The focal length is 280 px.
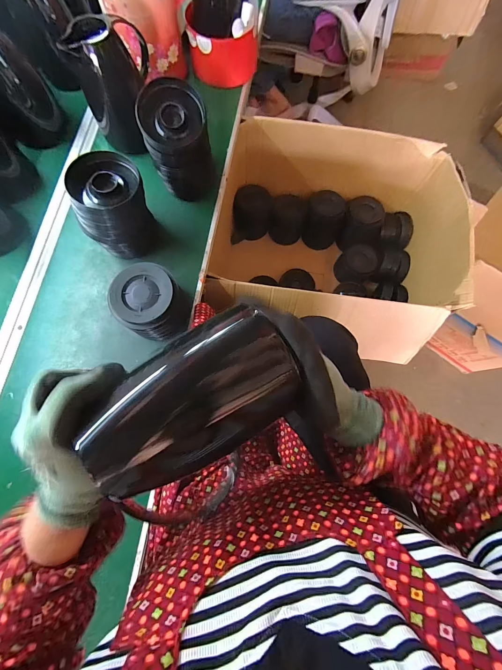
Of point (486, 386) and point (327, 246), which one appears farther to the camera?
point (486, 386)

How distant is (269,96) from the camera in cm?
147.3

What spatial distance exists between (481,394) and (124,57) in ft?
6.58

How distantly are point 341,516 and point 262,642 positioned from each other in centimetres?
11.1

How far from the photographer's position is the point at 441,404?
1.36 meters

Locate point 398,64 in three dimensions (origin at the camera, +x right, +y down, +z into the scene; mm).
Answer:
(862, -1575, 1654)

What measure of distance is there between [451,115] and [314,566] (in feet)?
8.06

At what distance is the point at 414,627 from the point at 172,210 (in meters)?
0.75

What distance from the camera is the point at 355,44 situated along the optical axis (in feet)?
3.35

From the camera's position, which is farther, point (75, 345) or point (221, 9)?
point (221, 9)

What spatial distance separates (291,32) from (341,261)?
3.112ft

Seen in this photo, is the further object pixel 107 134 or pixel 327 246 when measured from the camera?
pixel 327 246

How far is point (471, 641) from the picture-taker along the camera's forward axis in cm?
17.2

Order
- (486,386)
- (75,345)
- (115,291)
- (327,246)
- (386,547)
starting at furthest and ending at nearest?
(486,386) > (327,246) > (75,345) > (115,291) > (386,547)

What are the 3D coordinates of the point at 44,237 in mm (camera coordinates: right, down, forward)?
(-458, -215, 628)

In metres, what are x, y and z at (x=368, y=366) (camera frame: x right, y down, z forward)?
(0.570, 0.151, 1.378)

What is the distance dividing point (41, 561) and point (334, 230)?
3.436 ft

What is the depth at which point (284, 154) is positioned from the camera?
88.3 centimetres

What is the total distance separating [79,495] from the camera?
24.1cm

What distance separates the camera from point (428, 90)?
1.71 meters

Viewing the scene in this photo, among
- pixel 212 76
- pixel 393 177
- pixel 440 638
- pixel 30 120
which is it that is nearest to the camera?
pixel 440 638

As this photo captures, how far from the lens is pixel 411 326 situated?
0.69m

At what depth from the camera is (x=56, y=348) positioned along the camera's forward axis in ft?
1.89
